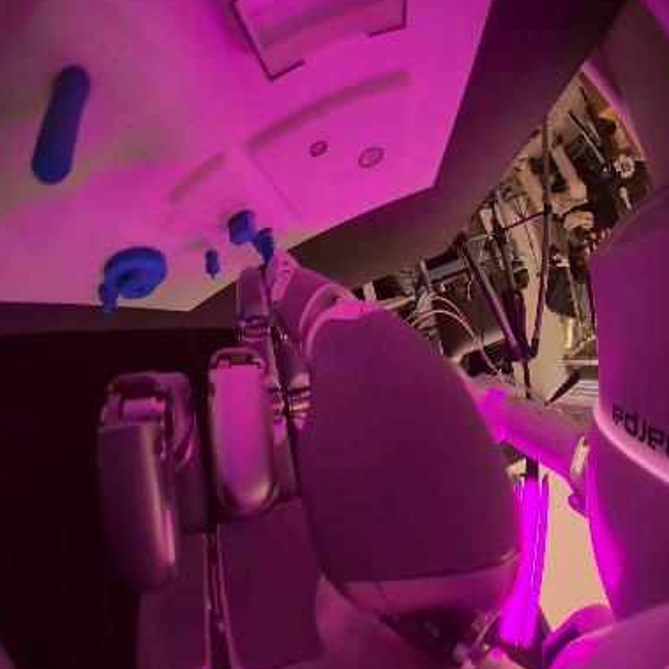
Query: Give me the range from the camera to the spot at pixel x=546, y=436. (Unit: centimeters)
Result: 32.6 centimeters
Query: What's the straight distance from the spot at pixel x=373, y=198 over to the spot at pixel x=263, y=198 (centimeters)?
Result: 13.0 centimeters
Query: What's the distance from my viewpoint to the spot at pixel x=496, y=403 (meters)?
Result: 0.427 meters
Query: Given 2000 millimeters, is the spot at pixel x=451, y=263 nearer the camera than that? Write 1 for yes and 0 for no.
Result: 1
